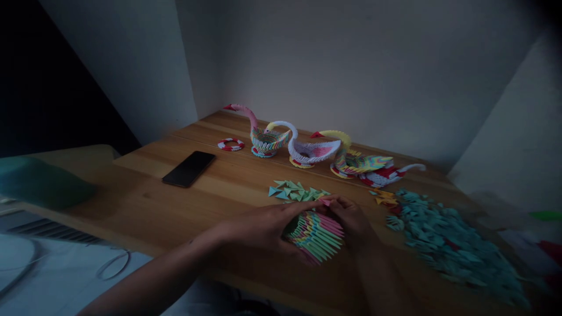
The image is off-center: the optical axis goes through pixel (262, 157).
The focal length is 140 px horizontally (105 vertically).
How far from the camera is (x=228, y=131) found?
63.7cm

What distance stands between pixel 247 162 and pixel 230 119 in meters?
0.393

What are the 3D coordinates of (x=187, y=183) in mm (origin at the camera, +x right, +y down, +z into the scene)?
(-203, 93, 374)

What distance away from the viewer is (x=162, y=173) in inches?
15.14

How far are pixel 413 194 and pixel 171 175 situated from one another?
77.6 centimetres

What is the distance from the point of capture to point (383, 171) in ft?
1.500

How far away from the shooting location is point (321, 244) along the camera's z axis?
0.650 feet

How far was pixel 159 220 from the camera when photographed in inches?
11.09

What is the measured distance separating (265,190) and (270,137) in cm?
27.1

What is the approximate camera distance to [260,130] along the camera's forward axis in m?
0.511

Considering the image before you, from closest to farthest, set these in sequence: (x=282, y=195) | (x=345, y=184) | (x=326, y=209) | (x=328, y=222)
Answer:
(x=328, y=222)
(x=326, y=209)
(x=282, y=195)
(x=345, y=184)

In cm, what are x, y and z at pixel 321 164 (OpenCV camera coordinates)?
(24.0, 3.8, 55.5)

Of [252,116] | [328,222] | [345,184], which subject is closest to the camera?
[328,222]

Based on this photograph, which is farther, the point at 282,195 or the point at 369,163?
the point at 369,163

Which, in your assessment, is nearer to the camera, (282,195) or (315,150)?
(282,195)

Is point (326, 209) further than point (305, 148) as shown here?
No

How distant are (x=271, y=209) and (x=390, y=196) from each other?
1.504ft

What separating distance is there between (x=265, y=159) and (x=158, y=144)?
0.393 m

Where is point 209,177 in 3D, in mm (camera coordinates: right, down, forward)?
(-154, 78, 402)

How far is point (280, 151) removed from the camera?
57.3 centimetres

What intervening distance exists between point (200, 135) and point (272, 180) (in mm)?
398

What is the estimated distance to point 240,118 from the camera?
2.443 ft

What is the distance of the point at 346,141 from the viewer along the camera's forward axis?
1.367ft
